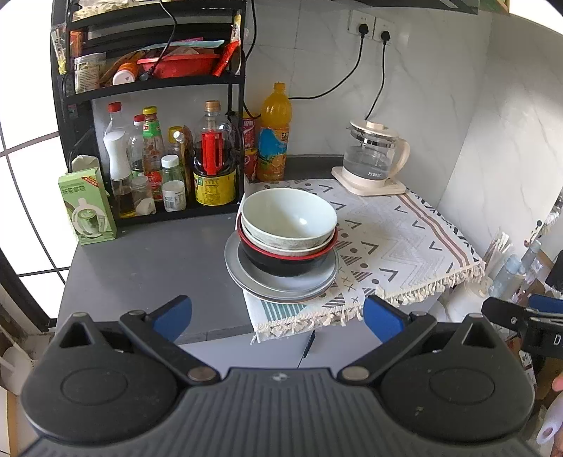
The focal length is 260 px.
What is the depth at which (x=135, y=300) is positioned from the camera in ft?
1.323

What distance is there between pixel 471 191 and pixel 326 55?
3.261 feet

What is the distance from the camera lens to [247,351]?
1.505 feet

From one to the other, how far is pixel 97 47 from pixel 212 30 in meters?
0.291

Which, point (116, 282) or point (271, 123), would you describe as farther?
point (271, 123)

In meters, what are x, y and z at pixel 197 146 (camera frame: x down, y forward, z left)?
(-0.191, 0.529, 0.178)

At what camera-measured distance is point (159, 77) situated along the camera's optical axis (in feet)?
1.333

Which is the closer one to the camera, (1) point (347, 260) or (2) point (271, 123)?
(1) point (347, 260)

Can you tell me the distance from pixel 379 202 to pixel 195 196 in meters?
0.515

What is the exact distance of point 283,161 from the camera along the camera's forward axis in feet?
2.383

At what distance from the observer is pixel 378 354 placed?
68 millimetres

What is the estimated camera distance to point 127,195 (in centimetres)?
51.7

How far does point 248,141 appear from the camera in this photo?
672mm

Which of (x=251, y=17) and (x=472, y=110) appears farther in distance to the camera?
(x=472, y=110)

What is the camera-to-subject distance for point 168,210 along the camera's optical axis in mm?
578

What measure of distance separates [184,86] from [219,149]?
230 mm

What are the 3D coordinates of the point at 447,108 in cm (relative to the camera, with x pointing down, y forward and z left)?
(-54.8, 86.7, -73.5)

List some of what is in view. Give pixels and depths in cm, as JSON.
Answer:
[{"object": "patterned cloth", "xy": [404, 246], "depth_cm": 58.5}, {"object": "grey counter", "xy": [147, 266], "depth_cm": 46.5}, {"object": "black bowl", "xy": [285, 262], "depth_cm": 38.5}]
